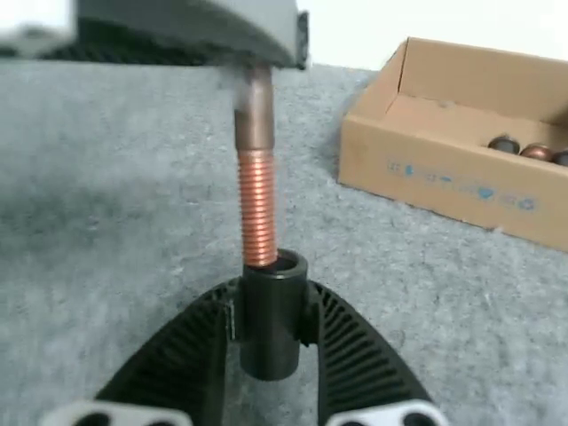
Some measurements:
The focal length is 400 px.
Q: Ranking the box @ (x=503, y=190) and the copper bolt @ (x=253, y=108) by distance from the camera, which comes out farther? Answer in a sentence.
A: For the box @ (x=503, y=190) versus the copper bolt @ (x=253, y=108), the deeper object is the box.
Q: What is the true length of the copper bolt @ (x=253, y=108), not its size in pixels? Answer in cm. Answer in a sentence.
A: In the real world, the longest dimension of the copper bolt @ (x=253, y=108) is about 5.2 cm.
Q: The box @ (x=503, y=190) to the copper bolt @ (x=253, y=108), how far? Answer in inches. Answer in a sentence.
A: The estimated distance from the copper bolt @ (x=253, y=108) to the box @ (x=503, y=190) is 7.0 in.
